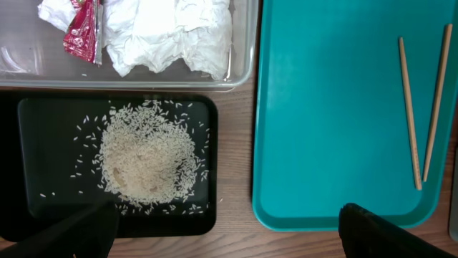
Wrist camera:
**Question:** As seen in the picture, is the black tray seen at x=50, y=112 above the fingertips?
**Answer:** Yep

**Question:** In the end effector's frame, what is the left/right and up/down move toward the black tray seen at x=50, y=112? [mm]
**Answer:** left 236; down 40

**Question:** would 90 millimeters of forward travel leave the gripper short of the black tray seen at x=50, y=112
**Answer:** Yep

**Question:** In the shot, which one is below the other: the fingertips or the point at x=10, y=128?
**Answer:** The fingertips

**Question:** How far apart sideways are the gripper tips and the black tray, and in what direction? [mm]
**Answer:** left 236

